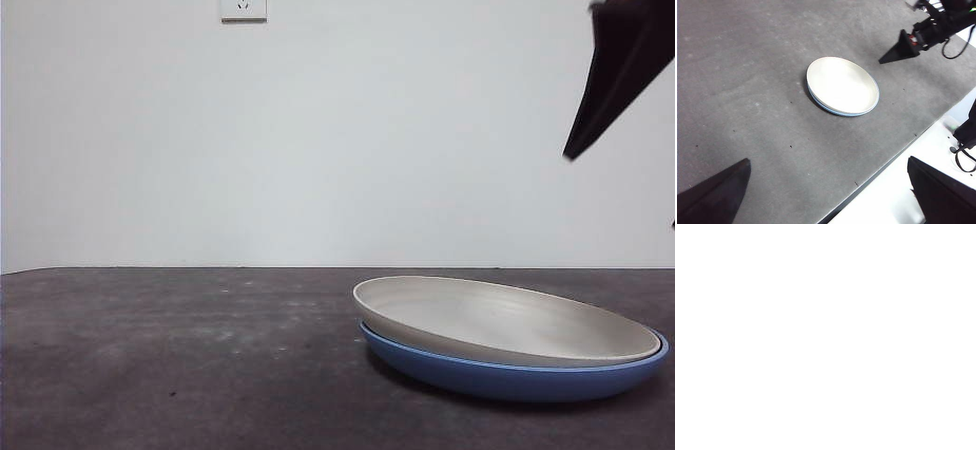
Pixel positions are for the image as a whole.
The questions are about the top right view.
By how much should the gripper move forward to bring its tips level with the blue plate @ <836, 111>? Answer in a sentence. The forward offset of the blue plate @ <836, 111> from the gripper's fingertips along the approach axis is 15.3in.
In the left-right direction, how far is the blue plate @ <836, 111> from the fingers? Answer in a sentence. The TCP must translate sideways to align with the blue plate @ <836, 111>, by 0.6in right.
